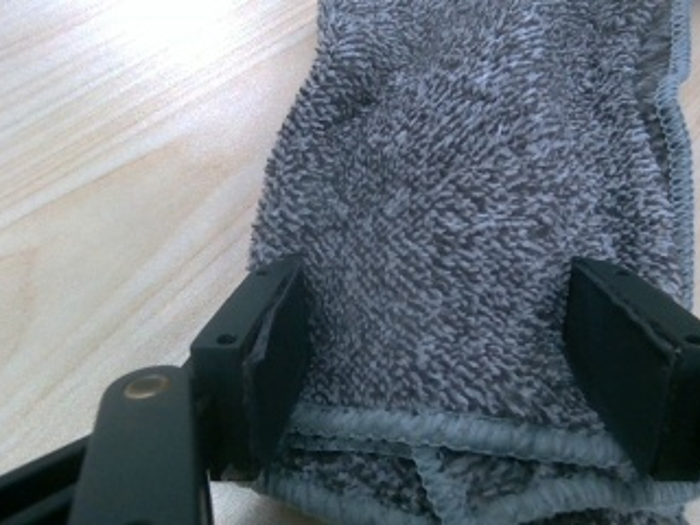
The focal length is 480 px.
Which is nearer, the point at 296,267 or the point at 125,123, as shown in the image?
the point at 296,267

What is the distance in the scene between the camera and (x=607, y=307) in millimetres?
76

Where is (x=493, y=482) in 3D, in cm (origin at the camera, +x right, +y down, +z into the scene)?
(2.5, 3.8, 8.1)

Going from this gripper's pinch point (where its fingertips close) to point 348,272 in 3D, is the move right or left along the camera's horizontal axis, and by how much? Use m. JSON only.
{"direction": "left", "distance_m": 0.019}

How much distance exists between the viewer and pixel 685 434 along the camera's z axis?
6.4 centimetres

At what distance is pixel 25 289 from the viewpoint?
0.413ft

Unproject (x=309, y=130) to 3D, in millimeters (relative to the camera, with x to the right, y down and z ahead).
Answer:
(-9, -29, 105)

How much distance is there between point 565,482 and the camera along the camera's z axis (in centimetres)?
7.9

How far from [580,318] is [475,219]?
0.087 ft

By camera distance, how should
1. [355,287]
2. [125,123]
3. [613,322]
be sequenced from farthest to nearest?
[125,123]
[355,287]
[613,322]

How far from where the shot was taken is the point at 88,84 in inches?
6.06

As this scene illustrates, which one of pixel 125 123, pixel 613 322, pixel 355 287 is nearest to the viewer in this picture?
pixel 613 322

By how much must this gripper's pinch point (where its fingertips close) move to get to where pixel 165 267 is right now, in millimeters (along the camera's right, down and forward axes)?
(-67, -6, 15)

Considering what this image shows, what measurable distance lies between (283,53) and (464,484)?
0.14m

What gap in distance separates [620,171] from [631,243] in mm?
17

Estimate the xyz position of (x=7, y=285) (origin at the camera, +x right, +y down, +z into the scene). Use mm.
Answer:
(-86, 6, 127)

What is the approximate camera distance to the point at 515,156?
9.1 centimetres

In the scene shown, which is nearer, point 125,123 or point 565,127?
point 565,127

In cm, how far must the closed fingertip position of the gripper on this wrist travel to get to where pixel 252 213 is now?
5.4

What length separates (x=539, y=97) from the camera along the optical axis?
9.5 cm

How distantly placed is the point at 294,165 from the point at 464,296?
4.5 cm

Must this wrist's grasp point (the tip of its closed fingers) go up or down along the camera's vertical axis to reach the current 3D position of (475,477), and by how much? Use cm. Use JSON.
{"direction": "down", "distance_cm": 3.0}

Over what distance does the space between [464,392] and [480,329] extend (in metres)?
0.01

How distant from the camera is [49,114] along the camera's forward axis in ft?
0.49

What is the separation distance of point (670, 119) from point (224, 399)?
10.7 cm

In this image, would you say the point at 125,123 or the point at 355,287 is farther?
the point at 125,123

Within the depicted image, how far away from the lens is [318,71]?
11.0 centimetres
